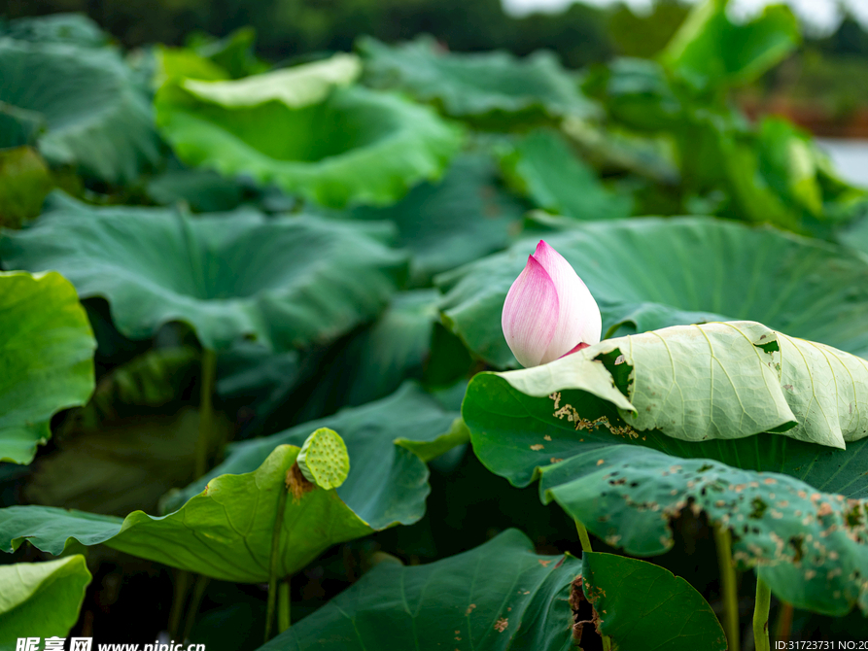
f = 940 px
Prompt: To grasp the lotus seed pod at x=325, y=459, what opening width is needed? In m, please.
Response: About 0.047 metres, judging by the image.

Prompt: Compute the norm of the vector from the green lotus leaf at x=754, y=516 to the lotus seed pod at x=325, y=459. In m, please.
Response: I'd say 0.395 metres.

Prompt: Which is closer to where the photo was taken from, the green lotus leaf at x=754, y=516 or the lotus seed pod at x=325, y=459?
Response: Going with the green lotus leaf.

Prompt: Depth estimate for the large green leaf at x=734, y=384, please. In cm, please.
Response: The camera is 75.9 centimetres from the large green leaf at x=734, y=384.

